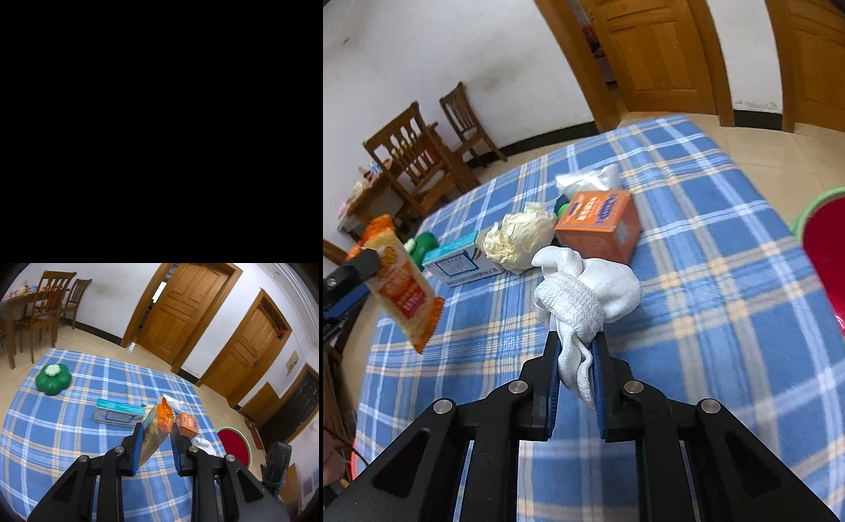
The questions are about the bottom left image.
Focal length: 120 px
Do you think the snack packet at (x=157, y=424) or pixel (x=69, y=398) is closer to the camera?
The snack packet at (x=157, y=424).
Need depth of the green flower-shaped container at (x=53, y=379) from the camera. (in meters)
0.187 m.
Between pixel (x=69, y=398) and the snack packet at (x=157, y=424), how far is it? (in meters)
0.217 m.
